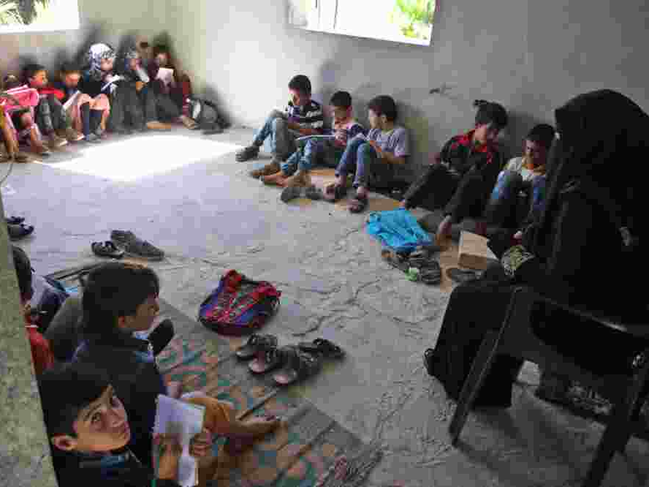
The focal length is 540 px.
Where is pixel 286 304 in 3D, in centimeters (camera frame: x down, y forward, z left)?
(36, 322, 23)

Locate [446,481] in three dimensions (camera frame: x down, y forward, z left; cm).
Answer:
(93, 214, -48)

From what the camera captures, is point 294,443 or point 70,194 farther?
point 70,194

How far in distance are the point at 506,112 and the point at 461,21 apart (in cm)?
83

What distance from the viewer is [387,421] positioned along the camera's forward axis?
7.93 feet

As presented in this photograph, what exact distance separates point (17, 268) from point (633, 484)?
2.49 metres

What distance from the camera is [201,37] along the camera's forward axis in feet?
22.0

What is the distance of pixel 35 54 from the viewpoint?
19.5ft

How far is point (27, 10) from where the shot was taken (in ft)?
19.8

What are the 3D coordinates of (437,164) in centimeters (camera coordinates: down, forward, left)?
(-66, 452, -93)

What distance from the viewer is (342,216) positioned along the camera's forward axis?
4.51m

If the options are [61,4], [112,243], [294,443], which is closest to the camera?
[294,443]

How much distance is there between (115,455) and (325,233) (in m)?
2.86

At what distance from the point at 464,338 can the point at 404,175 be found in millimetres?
2965

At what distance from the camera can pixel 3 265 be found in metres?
0.86

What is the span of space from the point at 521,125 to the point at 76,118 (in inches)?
180

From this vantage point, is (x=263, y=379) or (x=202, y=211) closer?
(x=263, y=379)

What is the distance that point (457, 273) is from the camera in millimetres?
3689

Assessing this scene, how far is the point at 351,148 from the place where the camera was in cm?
493

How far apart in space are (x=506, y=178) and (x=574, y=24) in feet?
3.87

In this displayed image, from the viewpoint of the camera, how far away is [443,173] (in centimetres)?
450

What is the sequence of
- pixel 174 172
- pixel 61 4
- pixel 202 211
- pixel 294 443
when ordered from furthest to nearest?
1. pixel 61 4
2. pixel 174 172
3. pixel 202 211
4. pixel 294 443

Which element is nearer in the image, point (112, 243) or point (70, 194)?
point (112, 243)
